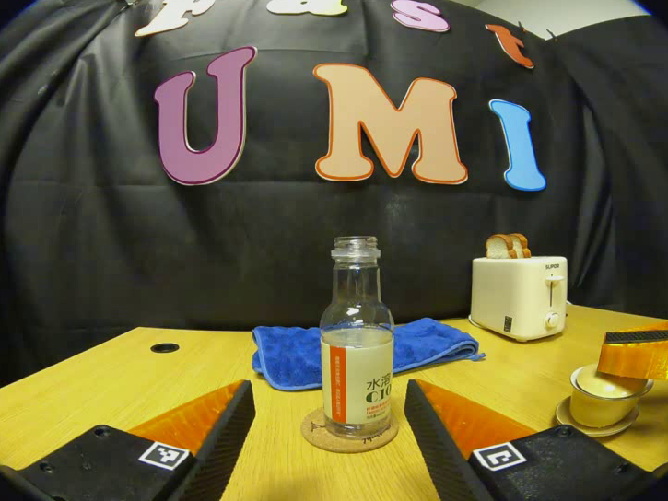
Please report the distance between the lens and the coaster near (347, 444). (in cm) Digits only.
16.1
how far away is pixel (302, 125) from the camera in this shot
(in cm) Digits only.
43.1
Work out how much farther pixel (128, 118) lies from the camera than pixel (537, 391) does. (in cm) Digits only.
18.4
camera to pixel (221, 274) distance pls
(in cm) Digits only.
44.6
